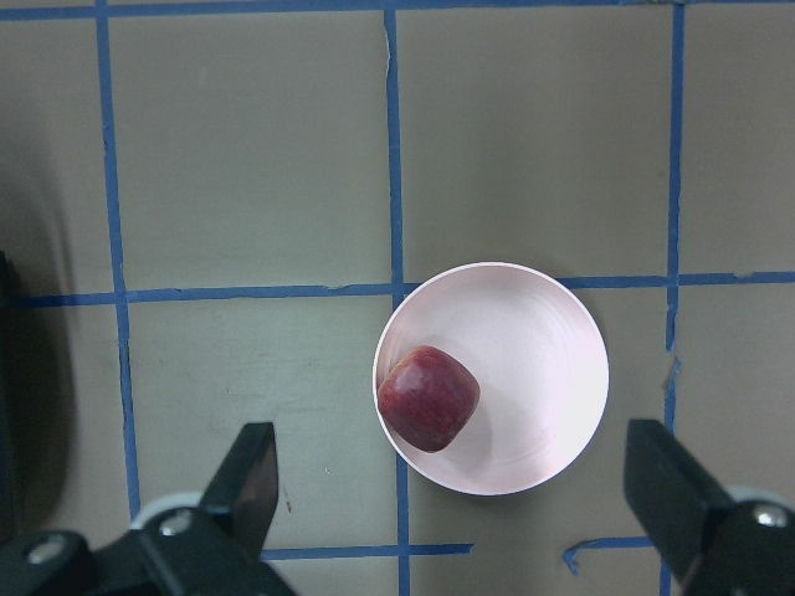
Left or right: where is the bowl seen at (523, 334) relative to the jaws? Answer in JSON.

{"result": "right"}

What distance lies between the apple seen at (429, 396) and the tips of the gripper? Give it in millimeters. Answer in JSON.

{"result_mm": 276}

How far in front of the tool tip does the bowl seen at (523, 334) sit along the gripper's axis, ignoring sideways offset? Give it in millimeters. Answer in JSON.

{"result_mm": 340}

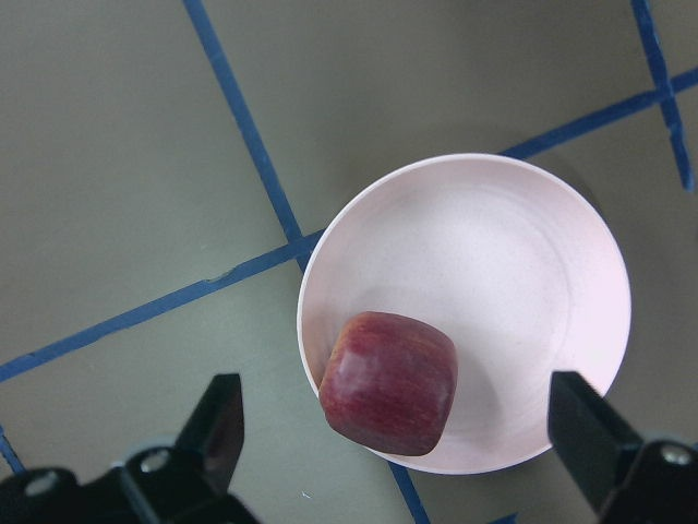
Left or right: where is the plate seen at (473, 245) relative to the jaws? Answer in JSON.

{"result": "right"}

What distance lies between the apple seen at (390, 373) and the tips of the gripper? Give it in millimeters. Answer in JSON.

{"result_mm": 99}

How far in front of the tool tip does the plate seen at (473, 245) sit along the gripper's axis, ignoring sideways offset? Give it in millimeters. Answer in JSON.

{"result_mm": 163}

